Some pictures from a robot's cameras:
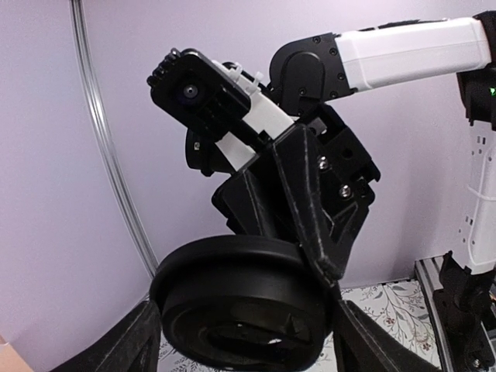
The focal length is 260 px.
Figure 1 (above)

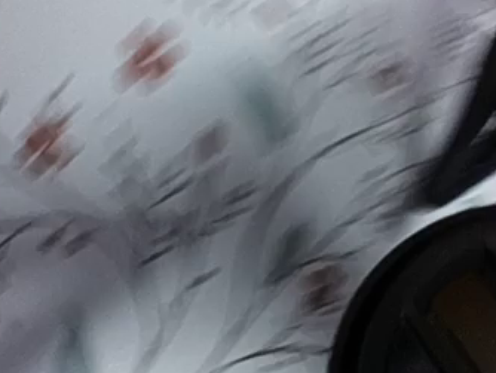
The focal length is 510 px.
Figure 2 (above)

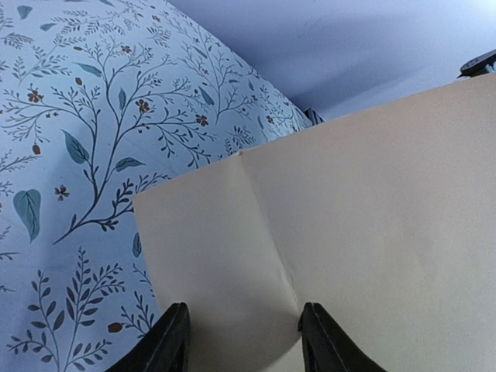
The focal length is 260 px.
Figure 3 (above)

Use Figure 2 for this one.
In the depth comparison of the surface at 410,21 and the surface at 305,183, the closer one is the surface at 305,183.
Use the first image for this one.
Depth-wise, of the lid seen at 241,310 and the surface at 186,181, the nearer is the lid seen at 241,310.
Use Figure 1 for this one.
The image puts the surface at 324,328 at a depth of 0.09 metres.
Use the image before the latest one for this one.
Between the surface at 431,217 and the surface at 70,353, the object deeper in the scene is the surface at 431,217.
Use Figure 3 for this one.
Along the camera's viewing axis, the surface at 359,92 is 0.59 metres out.
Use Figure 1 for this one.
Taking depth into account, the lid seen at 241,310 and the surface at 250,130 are 0.10 metres apart.
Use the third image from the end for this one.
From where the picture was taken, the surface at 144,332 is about 0.08 metres away.
